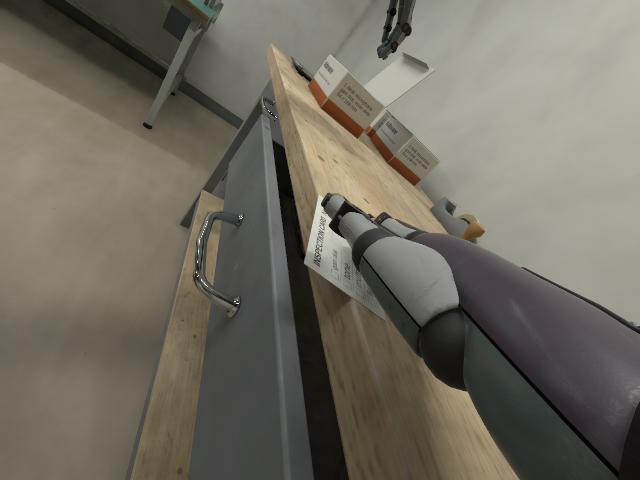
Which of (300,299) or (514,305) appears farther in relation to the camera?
(300,299)

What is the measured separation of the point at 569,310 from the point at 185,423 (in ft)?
2.666

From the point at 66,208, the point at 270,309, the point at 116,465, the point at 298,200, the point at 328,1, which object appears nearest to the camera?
the point at 270,309

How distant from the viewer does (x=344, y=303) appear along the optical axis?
203mm

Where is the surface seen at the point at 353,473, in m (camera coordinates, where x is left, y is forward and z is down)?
(-0.017, 0.147, 0.119)

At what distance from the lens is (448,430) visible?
0.170 m

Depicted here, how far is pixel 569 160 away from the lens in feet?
2.463

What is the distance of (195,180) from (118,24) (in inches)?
59.50

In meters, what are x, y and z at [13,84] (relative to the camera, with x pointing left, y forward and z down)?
(1.413, 1.331, -0.717)

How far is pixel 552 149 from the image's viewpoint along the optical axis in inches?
31.30

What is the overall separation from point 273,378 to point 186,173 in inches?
71.95

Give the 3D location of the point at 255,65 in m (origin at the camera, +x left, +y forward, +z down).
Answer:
(0.555, 2.485, -1.502)

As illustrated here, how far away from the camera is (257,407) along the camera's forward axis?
0.574 ft

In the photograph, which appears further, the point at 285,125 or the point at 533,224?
the point at 533,224

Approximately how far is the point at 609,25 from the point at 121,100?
231.4cm

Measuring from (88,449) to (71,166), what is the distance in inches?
43.38

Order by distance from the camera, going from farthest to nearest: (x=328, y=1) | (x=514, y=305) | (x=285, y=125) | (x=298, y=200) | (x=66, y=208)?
(x=328, y=1) > (x=66, y=208) > (x=285, y=125) > (x=298, y=200) > (x=514, y=305)

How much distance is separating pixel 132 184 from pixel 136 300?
0.658 m

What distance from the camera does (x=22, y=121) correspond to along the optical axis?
4.027ft

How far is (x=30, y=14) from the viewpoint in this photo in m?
1.797

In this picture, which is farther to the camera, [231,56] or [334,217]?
[231,56]

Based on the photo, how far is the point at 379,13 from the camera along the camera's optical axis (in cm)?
216.1

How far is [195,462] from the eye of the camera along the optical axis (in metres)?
0.205
